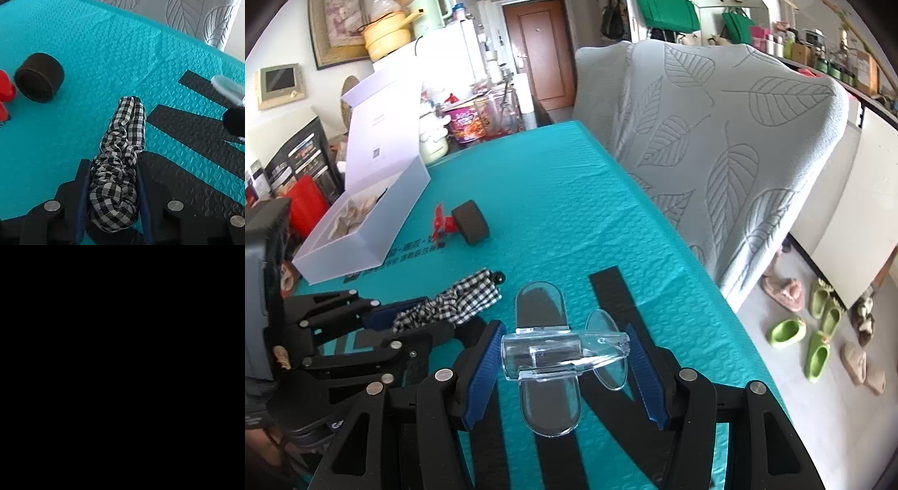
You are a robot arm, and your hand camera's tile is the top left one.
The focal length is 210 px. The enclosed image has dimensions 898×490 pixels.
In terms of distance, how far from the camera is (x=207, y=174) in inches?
5.83

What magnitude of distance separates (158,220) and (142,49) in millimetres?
204

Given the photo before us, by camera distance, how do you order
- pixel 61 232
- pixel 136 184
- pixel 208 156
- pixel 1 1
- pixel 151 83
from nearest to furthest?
pixel 61 232
pixel 136 184
pixel 208 156
pixel 151 83
pixel 1 1

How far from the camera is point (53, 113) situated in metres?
0.178

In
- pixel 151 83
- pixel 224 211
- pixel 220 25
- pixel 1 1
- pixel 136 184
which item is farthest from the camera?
pixel 1 1

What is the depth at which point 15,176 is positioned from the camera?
139mm

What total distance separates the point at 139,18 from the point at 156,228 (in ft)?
0.902

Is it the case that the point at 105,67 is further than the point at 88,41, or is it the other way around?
the point at 88,41

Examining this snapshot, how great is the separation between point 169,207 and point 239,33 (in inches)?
57.83

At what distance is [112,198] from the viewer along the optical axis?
0.093 metres

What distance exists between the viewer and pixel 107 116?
18.0 cm

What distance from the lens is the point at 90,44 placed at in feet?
0.799

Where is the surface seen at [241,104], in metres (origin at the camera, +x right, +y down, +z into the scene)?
(0.078, -0.011, 0.121)

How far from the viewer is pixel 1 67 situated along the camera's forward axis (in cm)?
21.5

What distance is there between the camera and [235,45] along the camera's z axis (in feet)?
4.076

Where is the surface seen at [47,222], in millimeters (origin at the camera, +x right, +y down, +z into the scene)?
(-27, 38, 68)

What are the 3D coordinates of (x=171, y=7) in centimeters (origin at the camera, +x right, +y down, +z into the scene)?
(10.4, -23.3, 37.6)

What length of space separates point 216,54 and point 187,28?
181 millimetres

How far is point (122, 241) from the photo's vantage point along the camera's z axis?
117 mm

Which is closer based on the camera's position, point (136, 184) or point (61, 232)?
point (61, 232)

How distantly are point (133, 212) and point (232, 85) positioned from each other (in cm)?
10.3

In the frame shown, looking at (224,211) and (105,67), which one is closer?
(224,211)

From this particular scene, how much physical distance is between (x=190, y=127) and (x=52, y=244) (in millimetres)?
144
